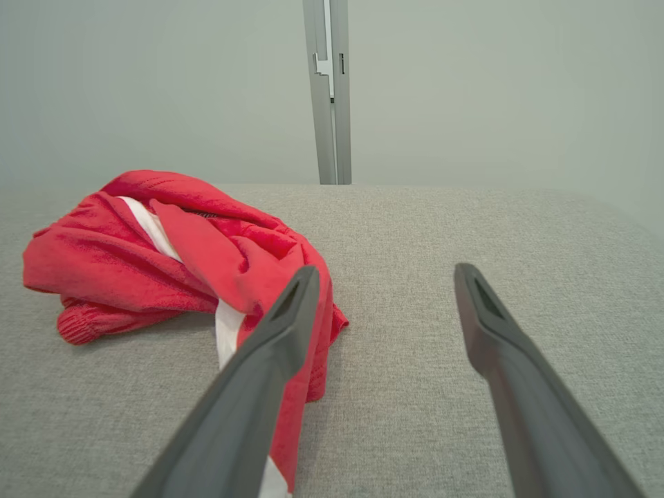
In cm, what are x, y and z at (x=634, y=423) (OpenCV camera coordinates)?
(17.4, 10.2, 17.4)

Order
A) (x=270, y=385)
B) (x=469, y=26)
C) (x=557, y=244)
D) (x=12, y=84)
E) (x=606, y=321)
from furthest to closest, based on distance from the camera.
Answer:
1. (x=12, y=84)
2. (x=469, y=26)
3. (x=557, y=244)
4. (x=606, y=321)
5. (x=270, y=385)

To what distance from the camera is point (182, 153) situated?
786 millimetres

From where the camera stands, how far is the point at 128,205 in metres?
0.260

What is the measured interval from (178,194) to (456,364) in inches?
9.31

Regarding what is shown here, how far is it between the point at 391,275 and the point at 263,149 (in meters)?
0.564

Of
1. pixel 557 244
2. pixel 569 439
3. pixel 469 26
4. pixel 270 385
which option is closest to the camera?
pixel 569 439

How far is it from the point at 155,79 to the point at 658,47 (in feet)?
3.182

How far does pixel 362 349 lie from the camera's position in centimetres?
22.6

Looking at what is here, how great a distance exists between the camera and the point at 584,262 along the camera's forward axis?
0.294 meters

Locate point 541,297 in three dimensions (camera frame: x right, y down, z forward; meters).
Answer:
(0.169, 0.039, 0.258)

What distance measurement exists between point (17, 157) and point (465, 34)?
1017mm

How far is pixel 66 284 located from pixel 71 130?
29.18 inches

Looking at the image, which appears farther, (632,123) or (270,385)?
(632,123)

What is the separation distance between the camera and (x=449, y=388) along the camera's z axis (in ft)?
0.658

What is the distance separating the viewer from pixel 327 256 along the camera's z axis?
1.019ft

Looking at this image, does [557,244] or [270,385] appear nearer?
[270,385]

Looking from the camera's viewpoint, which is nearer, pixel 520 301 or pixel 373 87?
pixel 520 301

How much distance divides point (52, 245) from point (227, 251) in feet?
0.390

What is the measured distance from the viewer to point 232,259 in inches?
7.86

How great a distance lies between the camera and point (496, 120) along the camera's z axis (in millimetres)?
666

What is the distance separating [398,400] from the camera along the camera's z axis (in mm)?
197

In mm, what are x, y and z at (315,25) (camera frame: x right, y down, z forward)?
(-29, -409, 624)
